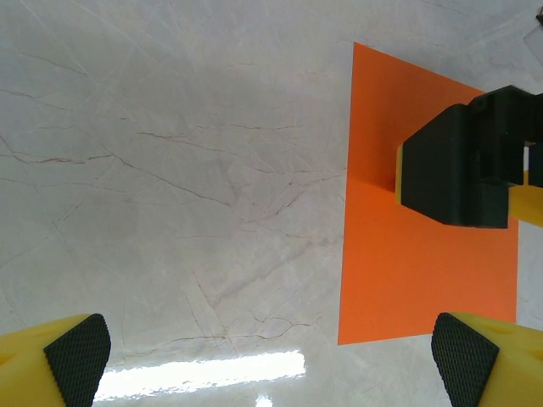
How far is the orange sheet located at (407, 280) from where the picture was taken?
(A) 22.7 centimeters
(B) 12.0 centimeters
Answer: A
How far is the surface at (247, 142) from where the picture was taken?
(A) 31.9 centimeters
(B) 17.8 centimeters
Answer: B
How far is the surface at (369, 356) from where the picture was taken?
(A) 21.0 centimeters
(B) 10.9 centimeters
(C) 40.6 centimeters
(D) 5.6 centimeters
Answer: A
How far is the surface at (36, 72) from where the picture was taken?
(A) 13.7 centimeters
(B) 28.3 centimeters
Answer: A
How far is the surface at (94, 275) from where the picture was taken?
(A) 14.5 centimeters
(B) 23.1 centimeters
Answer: A
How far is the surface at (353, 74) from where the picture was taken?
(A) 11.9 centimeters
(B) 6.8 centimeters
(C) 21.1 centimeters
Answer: C
